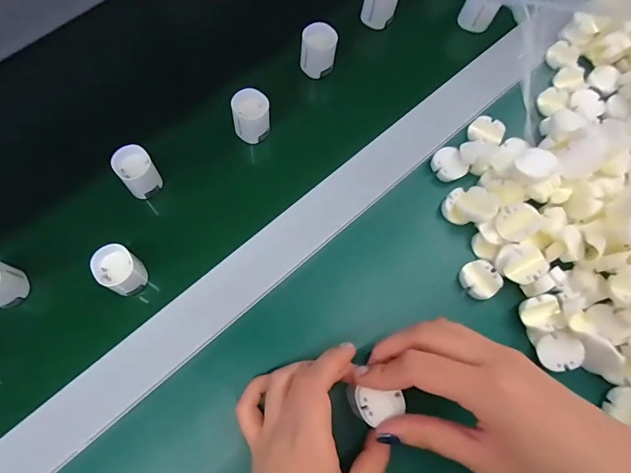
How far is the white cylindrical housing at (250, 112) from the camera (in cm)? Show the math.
Edges: (250, 87), (250, 144)
Real span ~ 4.8 cm
Span in the image = 144 - 87 = 57 px
Focal length ~ 400 px
Distance = focal length * real span / span in the image = 400 * 4.8 / 57 = 33.7 cm
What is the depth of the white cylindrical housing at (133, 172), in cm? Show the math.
Edges: (120, 148), (155, 193)
Real span ~ 4.7 cm
Span in the image = sqrt((155 - 120)**2 + (193 - 148)**2) = 57 px
Distance = focal length * real span / span in the image = 400 * 4.7 / 57 = 33.0 cm
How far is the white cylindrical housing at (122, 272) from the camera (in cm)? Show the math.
Edges: (96, 250), (140, 290)
Real span ~ 4.4 cm
Span in the image = sqrt((140 - 96)**2 + (290 - 250)**2) = 59 px
Distance = focal length * real span / span in the image = 400 * 4.4 / 59 = 29.8 cm
